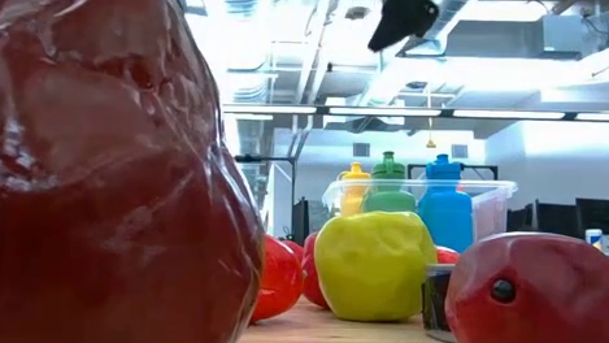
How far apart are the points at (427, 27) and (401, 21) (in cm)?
5.8
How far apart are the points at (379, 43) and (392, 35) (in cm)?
1.5
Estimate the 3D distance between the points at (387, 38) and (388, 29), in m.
0.010
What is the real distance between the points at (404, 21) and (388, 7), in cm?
6.9
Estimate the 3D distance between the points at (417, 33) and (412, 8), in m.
0.061
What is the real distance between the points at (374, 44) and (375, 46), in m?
0.002
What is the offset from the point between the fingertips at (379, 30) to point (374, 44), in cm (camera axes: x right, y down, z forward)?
0.3, 0.2, 2.5
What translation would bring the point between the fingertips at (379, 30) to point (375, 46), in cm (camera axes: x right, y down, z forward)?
0.4, 0.4, 2.4
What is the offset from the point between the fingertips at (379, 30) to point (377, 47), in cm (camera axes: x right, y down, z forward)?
0.5, 0.5, 2.4
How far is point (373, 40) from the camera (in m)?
0.400
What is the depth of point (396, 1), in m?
0.344
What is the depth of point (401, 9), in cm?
34.4
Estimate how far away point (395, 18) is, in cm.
40.4
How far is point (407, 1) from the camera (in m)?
0.342
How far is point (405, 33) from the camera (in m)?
0.408
